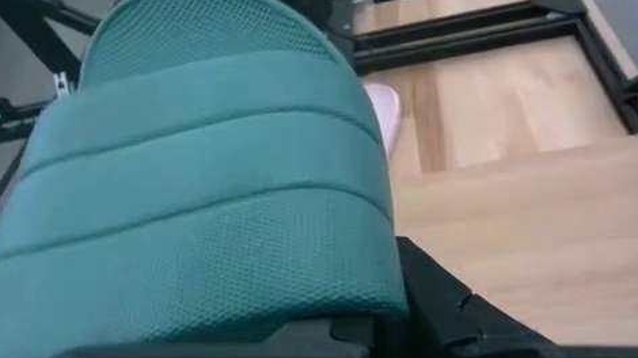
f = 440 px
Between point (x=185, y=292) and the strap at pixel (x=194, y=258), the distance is 0.6 centimeters.
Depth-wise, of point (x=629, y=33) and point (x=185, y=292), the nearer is point (x=185, y=292).
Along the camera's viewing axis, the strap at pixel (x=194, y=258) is 7.7 centimeters out.
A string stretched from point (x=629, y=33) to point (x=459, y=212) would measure 197.4 centimeters.
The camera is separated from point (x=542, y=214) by 27.9 centimeters.
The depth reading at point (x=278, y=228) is 7.8 centimeters.
